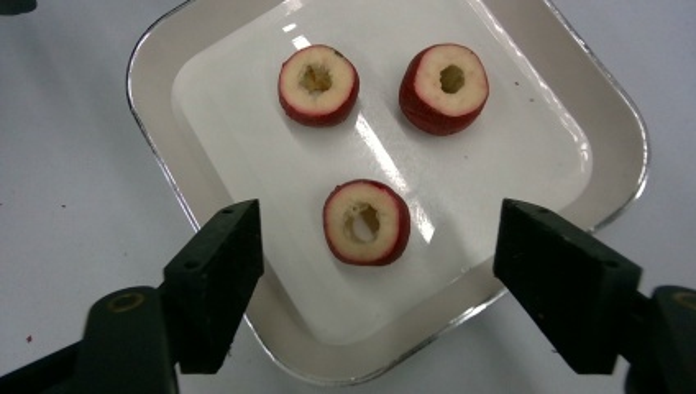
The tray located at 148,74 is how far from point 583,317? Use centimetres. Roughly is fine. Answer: Approximately 16 centimetres
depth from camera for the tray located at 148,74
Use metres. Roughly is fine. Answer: Approximately 0.14 metres
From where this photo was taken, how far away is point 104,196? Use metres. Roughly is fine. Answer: Approximately 0.14 metres
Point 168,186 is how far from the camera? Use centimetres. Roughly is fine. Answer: Approximately 14 centimetres
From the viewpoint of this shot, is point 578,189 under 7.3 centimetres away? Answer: No
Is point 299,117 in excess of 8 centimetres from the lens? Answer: Yes
